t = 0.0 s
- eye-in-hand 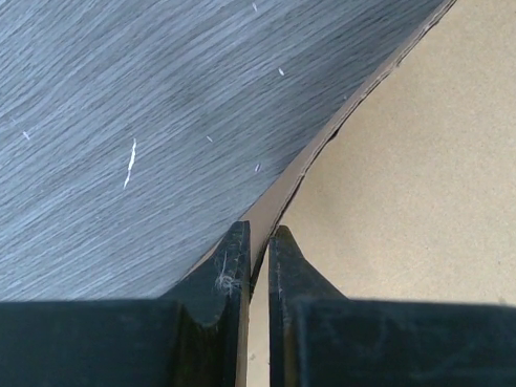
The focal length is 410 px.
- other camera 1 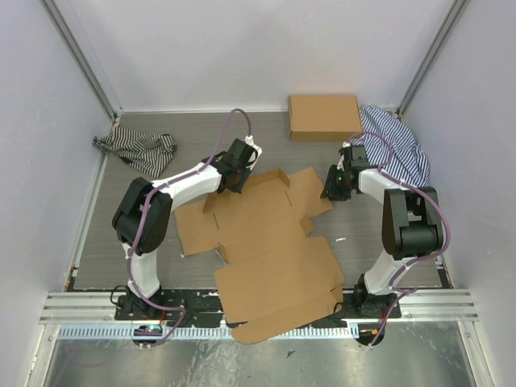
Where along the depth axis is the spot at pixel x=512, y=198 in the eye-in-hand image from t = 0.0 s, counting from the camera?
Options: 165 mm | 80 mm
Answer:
165 mm
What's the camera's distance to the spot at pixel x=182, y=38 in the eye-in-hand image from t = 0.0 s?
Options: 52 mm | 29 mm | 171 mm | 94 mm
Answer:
171 mm
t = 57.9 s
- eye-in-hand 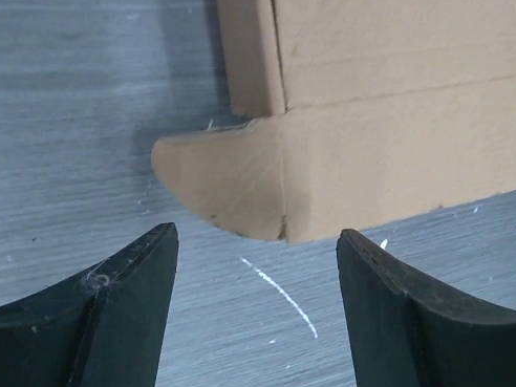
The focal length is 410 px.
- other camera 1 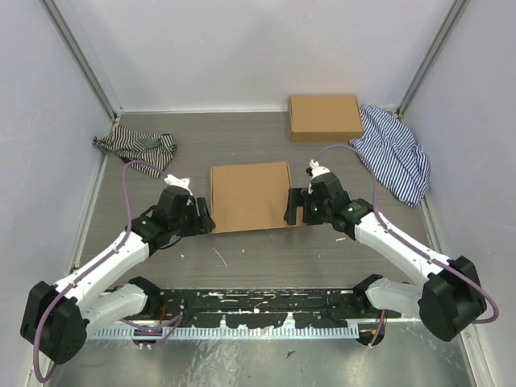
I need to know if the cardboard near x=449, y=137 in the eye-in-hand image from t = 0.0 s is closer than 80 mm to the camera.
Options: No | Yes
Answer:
No
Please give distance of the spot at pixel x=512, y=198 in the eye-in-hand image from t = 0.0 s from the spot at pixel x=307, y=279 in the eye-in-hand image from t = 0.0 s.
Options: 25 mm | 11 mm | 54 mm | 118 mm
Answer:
118 mm
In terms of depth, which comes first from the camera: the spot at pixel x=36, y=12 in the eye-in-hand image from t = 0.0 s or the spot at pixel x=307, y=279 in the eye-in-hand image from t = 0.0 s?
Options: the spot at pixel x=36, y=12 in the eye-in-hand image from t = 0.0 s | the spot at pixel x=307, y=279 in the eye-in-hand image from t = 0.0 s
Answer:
the spot at pixel x=307, y=279 in the eye-in-hand image from t = 0.0 s
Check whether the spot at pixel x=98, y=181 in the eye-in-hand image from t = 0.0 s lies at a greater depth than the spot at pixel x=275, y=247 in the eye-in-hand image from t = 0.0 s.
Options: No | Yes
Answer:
Yes
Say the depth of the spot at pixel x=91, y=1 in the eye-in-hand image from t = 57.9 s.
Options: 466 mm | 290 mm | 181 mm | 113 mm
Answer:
181 mm
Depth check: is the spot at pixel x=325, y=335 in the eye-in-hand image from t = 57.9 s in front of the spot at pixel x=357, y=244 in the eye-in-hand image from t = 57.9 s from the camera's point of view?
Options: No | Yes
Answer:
No
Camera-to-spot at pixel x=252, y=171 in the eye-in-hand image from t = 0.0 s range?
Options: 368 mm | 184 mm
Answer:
184 mm
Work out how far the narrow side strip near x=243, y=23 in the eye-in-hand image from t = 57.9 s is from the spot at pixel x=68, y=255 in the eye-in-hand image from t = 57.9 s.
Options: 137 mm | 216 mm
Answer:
137 mm
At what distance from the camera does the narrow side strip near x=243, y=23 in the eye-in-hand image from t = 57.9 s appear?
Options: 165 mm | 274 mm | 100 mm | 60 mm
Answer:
165 mm
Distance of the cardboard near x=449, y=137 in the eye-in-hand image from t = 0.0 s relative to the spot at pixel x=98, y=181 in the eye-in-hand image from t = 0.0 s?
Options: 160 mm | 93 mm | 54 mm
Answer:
160 mm
